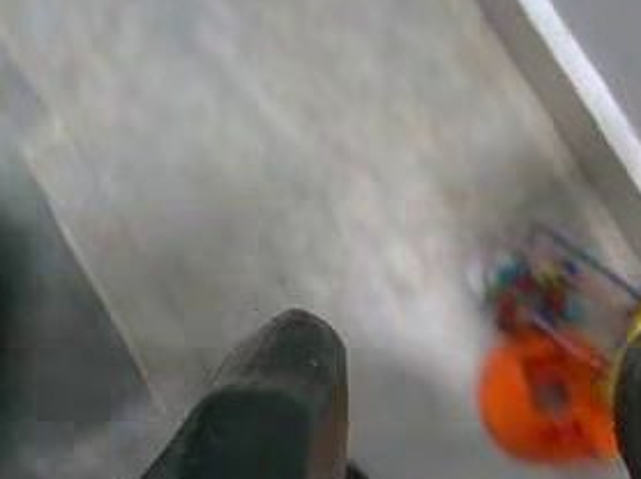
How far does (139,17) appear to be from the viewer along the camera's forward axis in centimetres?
66.9

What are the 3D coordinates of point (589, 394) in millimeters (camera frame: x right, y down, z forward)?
(171, 99, 575)

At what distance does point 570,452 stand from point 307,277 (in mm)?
210

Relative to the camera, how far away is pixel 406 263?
24.73 inches

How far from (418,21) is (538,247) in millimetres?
178

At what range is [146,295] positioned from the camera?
64.5 centimetres

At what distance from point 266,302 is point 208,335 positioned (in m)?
0.045

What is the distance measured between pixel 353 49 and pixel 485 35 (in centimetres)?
9.1

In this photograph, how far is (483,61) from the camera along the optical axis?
642 mm

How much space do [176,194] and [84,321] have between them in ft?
0.349

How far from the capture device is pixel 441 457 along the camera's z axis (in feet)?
1.995

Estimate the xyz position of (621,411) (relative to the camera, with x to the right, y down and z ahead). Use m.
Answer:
(0.033, 0.019, 0.100)

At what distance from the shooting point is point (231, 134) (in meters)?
0.654

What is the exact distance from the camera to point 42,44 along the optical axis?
2.205ft

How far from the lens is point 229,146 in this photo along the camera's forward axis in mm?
653

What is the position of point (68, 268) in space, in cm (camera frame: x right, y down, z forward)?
(-17.1, 2.1, 65.2)

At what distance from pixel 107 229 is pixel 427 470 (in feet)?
0.895

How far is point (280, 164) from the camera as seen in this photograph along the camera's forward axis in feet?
2.125

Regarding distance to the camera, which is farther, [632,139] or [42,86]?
[42,86]
